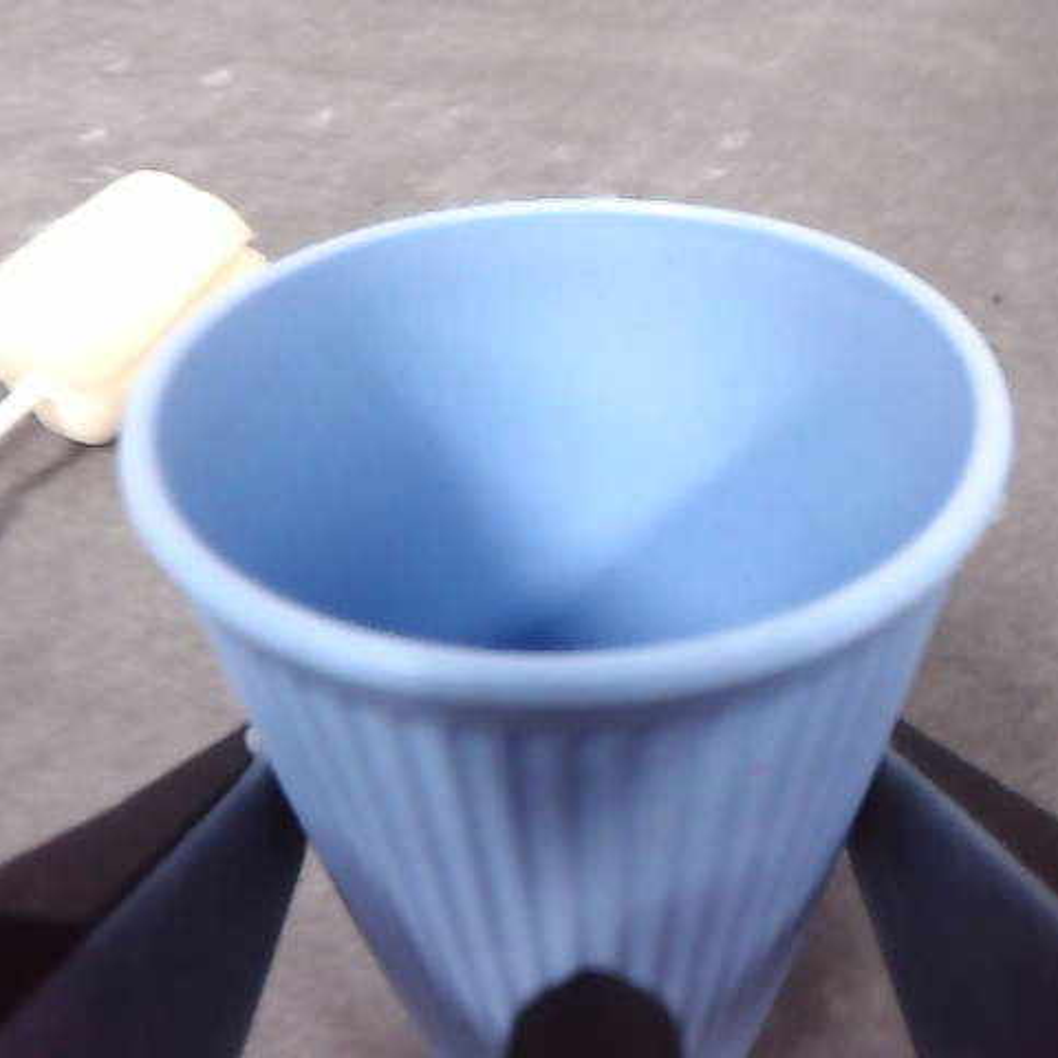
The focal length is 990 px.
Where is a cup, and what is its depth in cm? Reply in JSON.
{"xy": [563, 554], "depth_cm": 13.8}
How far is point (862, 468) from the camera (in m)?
0.102
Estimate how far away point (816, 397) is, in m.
0.108
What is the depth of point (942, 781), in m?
0.104
